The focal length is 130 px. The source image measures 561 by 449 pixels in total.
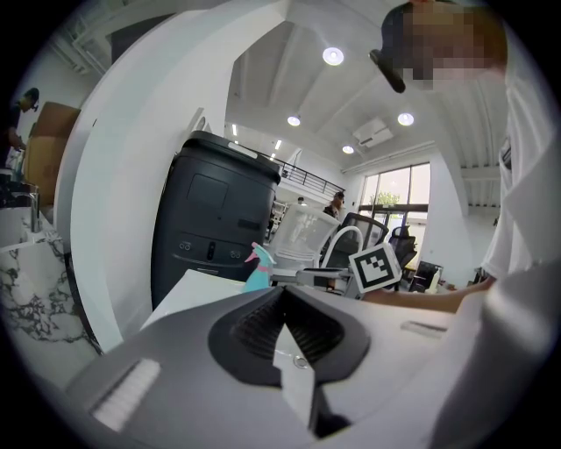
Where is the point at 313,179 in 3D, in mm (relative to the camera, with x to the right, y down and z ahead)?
(1600, -2303, 6613)

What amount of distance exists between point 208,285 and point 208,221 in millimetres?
271

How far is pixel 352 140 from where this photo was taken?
16.461ft

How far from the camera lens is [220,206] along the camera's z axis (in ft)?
1.77

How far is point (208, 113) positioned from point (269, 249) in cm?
218.2

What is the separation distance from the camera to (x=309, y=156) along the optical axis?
6.27 m

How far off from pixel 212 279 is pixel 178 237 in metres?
0.25

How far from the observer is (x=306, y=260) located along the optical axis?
982mm

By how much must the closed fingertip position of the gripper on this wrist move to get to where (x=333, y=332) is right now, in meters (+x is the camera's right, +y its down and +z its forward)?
(0.019, 0.004, -0.055)

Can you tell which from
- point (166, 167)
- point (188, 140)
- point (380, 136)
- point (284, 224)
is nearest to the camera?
point (166, 167)

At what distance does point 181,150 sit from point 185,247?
17.13 inches

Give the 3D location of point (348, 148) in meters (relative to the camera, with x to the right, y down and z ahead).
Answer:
(3.064, -3.491, 5.305)

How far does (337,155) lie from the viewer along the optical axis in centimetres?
610.8

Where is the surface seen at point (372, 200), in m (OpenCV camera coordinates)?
(4.319, -1.105, 5.620)

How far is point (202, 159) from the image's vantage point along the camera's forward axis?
47.8 cm

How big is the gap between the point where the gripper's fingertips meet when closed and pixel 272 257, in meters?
0.76

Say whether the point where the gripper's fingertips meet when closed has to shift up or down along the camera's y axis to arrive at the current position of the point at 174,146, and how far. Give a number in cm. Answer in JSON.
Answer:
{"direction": "up", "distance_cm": 33.6}

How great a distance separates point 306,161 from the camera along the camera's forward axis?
20.741ft

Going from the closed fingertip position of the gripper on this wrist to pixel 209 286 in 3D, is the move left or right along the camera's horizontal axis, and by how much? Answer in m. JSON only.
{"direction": "left", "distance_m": 0.246}

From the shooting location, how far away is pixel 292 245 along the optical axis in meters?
0.90

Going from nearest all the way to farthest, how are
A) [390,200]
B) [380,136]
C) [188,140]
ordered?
[188,140] → [380,136] → [390,200]

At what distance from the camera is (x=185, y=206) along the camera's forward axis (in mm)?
471

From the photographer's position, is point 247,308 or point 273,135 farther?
point 273,135

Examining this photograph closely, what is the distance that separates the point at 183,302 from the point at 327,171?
7552 millimetres

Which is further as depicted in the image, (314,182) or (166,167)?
(314,182)

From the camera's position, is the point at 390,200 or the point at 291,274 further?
the point at 390,200

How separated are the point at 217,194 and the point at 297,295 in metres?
0.56
